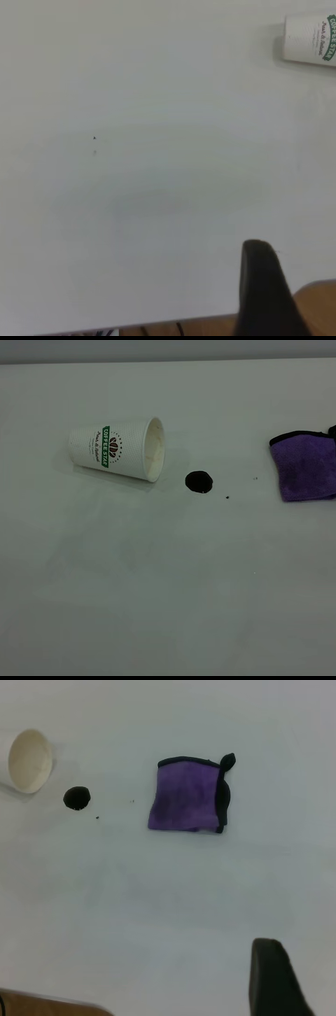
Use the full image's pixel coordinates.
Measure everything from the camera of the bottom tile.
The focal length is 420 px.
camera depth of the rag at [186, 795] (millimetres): 585
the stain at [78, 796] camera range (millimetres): 612
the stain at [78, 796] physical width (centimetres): 3.9
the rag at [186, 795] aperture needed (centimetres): 10.5
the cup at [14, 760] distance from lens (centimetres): 59.4
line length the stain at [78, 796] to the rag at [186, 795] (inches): 6.2
